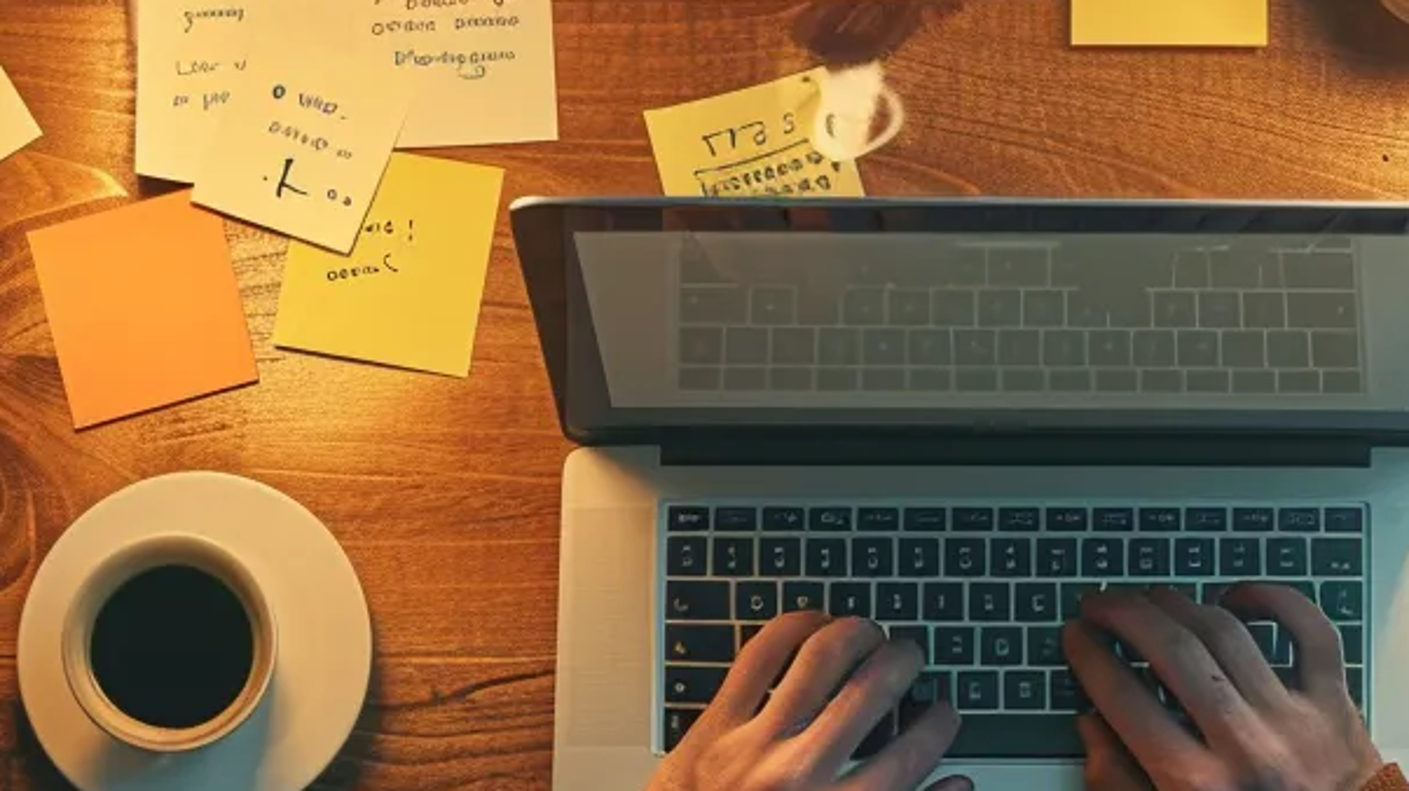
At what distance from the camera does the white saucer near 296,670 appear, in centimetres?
94.8 cm
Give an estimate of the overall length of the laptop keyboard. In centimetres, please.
23.7 cm
